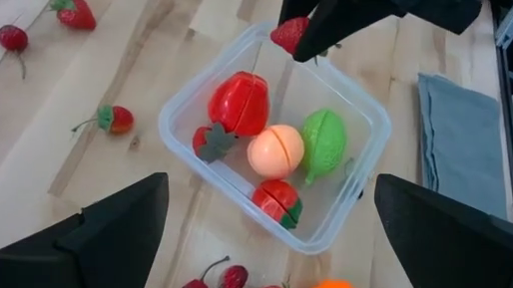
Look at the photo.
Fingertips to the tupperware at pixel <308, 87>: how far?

Something like 29.4cm.

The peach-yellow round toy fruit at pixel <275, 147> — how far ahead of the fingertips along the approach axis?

Around 16.3cm to go.

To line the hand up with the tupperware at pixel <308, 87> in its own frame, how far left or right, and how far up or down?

The gripper should go 6.6cm to the right and 2.8cm down.

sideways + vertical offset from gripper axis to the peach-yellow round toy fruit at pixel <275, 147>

Shift 1.7cm to the right and 5.5cm down.

